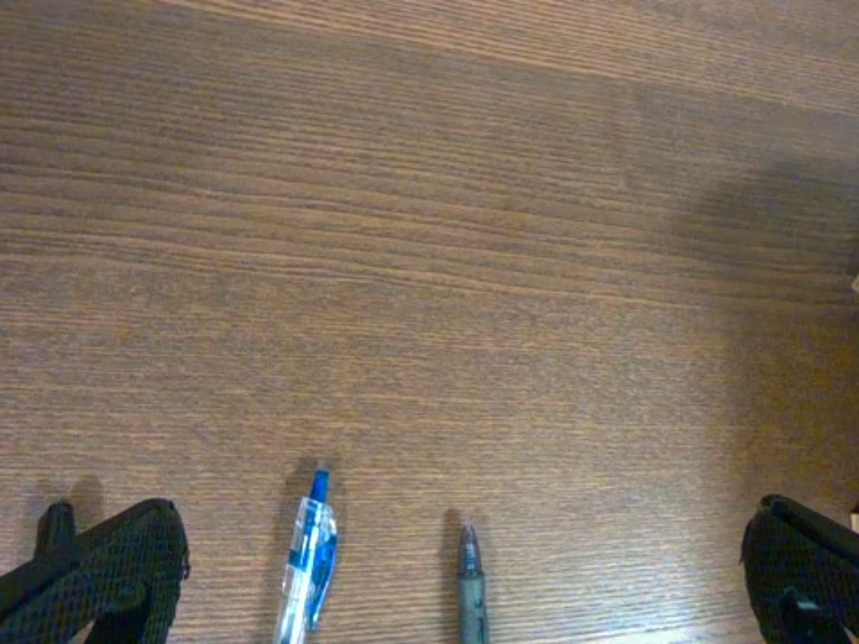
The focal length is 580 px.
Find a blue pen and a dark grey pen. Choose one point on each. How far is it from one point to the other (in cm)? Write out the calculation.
Blue pen: at (312, 564), depth: about 20.3 cm
Dark grey pen: at (469, 578), depth: about 21.7 cm
Gap in the image plane: about 5.6 cm
Depth gap = 21.7 - 20.3 = 1.4 cm
Total distance = sqrt(gap in the image plane^2 + depth gap^2) = sqrt(5.6^2 + 1.4^2) = 5.8 cm
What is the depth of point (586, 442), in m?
0.239
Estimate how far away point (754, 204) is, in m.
0.272
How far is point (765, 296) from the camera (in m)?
0.266
